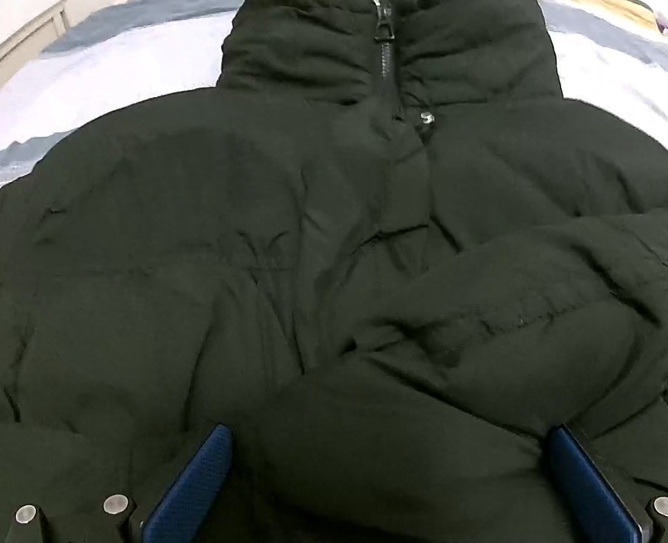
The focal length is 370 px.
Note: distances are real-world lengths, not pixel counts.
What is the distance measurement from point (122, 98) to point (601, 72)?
518 millimetres

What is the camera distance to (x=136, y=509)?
64 mm

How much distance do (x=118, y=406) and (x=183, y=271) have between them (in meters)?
0.06

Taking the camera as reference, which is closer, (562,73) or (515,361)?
(515,361)

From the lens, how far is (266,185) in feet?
0.52

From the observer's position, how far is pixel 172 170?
167mm

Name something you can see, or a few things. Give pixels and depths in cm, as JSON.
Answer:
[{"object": "striped bed", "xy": [623, 55], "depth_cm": 36.5}]

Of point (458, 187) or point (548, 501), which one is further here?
point (458, 187)

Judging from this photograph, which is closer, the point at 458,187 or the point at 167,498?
the point at 167,498

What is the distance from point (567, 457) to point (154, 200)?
0.616ft

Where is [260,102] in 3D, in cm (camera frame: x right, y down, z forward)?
(-4.3, -9.3, 19.0)

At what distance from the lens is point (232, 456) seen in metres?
0.10

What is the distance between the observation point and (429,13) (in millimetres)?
199

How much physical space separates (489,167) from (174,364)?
0.15 m

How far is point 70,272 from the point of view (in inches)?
5.60

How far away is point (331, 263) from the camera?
0.450 feet

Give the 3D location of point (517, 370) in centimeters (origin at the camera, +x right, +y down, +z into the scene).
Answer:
(5.0, 2.6, 9.1)

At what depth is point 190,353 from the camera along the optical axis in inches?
4.59
